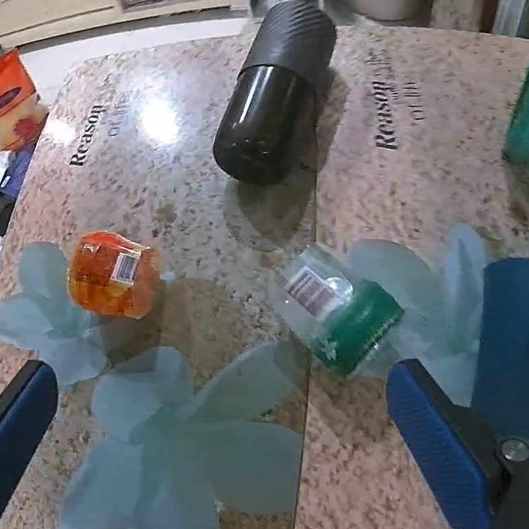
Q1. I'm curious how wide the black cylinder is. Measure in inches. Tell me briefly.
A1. It measures about 2.8 inches.

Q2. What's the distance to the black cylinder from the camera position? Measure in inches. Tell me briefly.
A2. 12.4 inches or so.

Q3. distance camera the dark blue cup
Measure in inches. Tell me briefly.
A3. Roughly 8.1 inches from the viewpoint.

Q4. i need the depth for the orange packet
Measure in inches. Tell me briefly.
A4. Maybe 11.5 inches.

